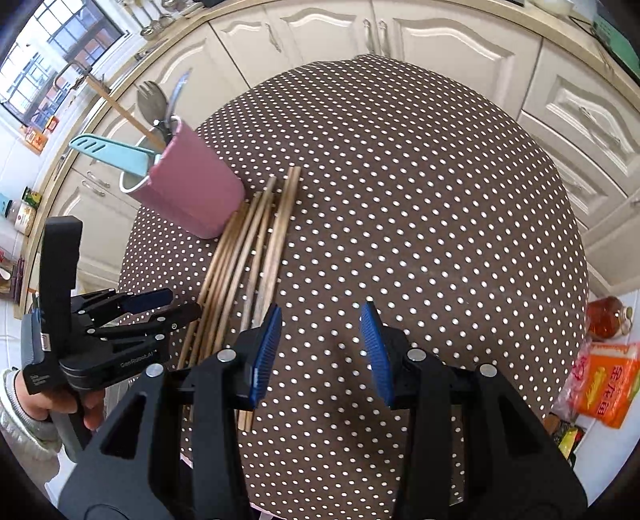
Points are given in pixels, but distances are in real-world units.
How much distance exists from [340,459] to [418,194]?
0.788 ft

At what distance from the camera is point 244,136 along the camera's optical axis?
0.290m

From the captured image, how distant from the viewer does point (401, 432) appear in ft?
0.477

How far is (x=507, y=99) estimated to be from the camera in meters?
0.383

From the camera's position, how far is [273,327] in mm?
102

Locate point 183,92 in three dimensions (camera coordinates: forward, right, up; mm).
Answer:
(829, -632, 710)

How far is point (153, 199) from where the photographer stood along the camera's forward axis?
0.541 feet

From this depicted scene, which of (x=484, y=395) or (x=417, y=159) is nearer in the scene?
(x=484, y=395)

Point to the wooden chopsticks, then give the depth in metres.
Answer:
[244, 256], 0.224 metres

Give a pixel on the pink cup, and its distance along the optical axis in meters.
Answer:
(192, 192), 0.187 meters

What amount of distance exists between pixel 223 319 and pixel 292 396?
0.094 meters

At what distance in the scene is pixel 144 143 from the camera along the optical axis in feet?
0.584

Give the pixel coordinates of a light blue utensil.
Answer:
[112,154]

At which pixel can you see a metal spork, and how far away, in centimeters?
(151, 105), 15.6 centimeters

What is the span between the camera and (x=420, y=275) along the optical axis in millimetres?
183

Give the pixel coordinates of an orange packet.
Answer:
(606, 382)

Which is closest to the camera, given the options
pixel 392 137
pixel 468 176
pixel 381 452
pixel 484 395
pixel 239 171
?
pixel 484 395

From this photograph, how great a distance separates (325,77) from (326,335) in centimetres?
33.3

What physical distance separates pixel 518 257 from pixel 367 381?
16.2 centimetres

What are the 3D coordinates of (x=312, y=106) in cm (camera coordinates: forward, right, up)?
(27.7, -1.3, 17.9)

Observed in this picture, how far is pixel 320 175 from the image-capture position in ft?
0.775
